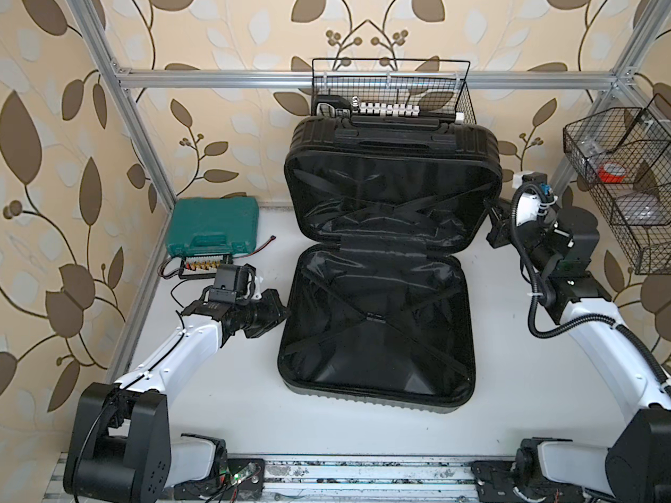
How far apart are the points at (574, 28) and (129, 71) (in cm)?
102.3
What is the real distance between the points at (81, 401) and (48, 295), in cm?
42.6
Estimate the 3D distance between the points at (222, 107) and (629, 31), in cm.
96.8
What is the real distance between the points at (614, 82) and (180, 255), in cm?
118.0
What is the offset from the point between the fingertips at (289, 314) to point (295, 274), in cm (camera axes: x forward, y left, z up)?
6.8, -0.5, 8.3
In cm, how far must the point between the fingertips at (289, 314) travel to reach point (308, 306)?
12.1
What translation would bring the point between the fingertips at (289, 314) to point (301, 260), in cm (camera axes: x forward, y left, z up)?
11.0, -1.7, 11.6
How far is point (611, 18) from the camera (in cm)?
85.3
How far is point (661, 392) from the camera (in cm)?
43.9
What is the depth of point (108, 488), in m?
0.419
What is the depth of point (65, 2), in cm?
80.4
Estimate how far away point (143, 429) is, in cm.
42.6
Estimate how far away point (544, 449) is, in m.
0.643
